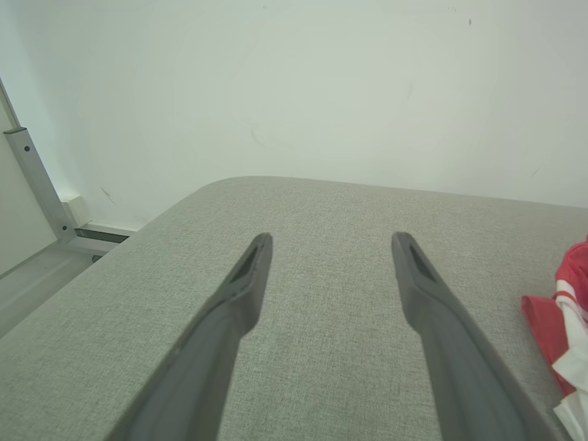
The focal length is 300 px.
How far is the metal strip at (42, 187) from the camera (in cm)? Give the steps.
Real size ≈ 32.3 cm
Opposite edges: (14, 128), (68, 241)
Size in pixels = √((68 - 14)² + (241 - 128)²) = 125 px
Distance = focal length · real size / size in pixels = 300 · 32.3 / 125 = 77.5 cm
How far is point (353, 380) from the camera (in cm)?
20.4
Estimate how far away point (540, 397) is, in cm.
19.0
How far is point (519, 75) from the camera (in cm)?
52.2
